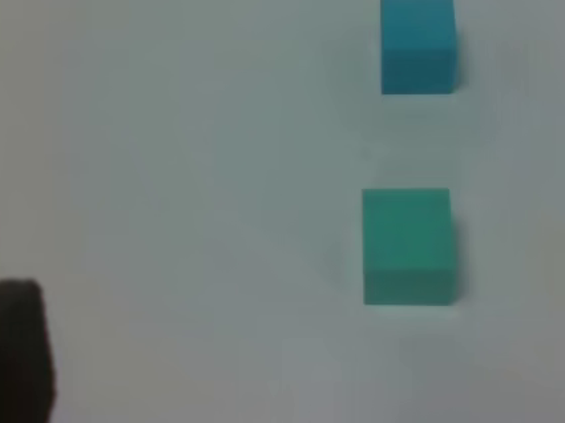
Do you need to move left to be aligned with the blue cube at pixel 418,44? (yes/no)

no

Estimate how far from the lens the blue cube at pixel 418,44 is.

380 millimeters

